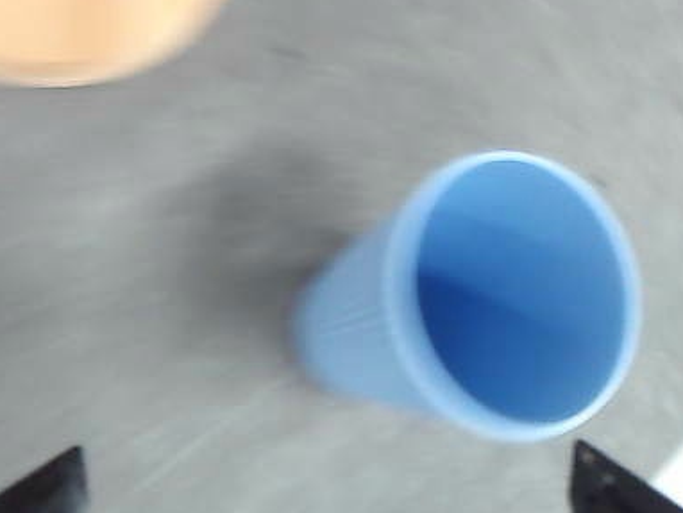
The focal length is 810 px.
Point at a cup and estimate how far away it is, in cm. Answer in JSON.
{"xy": [481, 311], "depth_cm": 30.6}
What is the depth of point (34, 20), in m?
0.290
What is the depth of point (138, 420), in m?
0.293
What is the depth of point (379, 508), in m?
0.325
